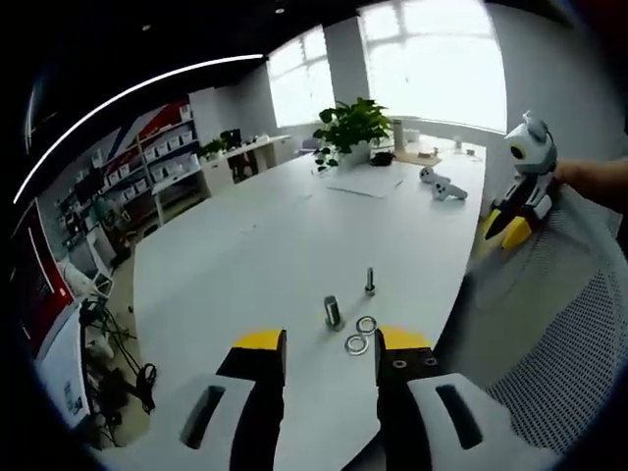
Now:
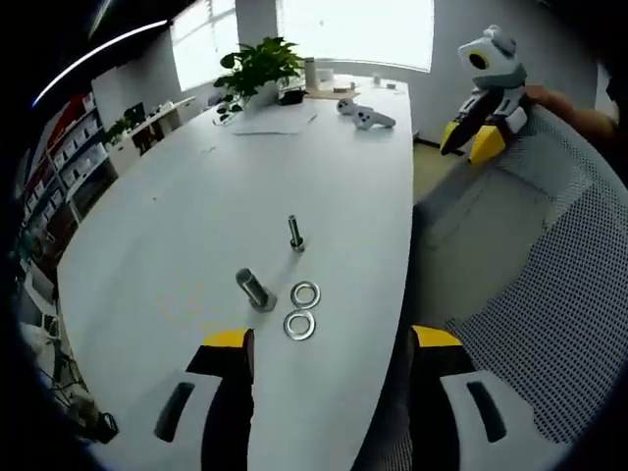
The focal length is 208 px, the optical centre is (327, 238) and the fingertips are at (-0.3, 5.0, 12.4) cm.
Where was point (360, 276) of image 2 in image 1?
[410, 321]
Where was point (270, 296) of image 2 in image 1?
[341, 320]
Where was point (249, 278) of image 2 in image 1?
[333, 302]
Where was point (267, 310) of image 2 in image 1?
[336, 330]
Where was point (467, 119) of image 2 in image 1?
[507, 206]
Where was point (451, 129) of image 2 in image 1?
[495, 216]
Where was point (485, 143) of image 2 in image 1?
[515, 232]
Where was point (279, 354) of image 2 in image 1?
[336, 363]
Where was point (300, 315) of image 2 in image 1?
[360, 338]
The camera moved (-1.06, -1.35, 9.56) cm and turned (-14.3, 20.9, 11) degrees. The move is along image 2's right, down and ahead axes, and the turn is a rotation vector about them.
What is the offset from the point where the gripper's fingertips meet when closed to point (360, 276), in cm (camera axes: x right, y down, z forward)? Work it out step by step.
Match in image 1: (410, 321)
Lens distortion: too large to triangulate
Estimated depth ≈ 25.8 cm
Right of the camera = (x - centre x) * depth / focal length = (360 - 327) * 25.8 / 208 = 4.1 cm
Down from the camera = (y - centre y) * depth / focal length = (276 - 238) * 25.8 / 208 = 4.7 cm
Offset = (right, down, depth) - fingertips = (4.1, 4.7, 25.8) - (-0.3, 5.0, 12.4) = (4.4, -0.3, 13.4) cm
Between the fingers? no
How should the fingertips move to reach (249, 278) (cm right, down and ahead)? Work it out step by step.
Match in image 1: (333, 302)
Lens distortion: small
Without the rotation = (333, 302) rotated by (14.3, -20.9, -11) degrees = (263, 255)
Disparity in y = 255 - 278 = -23 px
Pixels from centre = 255 - 238 = 17 px
Depth = (focal length * move down - pixels from centre * move ahead) / disparity = (208 * (-1.35) - 17 * 9.56) / (-23) = (-280.8 - 162.52) / (-23) = -443.32 / (-23) = 19.3 cm
Right of the camera ≈ -7.7 cm
Down from the camera ≈ 3.9 cm
Offset = (right, down, depth) - fingertips = (-7.7, 3.9, 19.3) - (-0.3, 5.0, 12.4) = (-7.4, -1.1, 6.9) cm
Between the fingers? no
